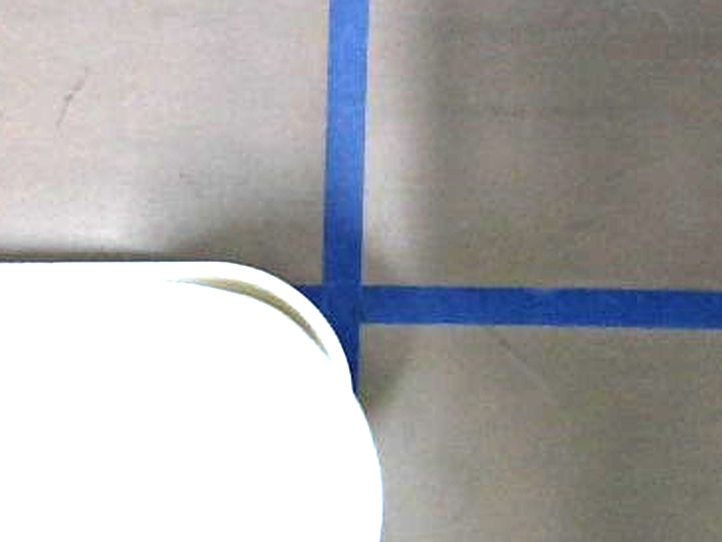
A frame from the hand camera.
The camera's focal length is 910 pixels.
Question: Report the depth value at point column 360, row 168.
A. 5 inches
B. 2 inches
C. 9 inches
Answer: C.

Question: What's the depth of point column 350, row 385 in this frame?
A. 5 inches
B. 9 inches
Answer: B.

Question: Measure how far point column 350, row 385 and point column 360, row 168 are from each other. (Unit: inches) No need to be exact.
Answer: 2 inches.

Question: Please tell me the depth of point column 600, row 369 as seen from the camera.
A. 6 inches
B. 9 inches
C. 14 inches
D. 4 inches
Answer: B.

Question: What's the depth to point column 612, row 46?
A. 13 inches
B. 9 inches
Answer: B.

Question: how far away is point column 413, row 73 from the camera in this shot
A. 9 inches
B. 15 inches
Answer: A.

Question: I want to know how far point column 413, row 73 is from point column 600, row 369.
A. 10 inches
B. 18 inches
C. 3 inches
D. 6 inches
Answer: C.

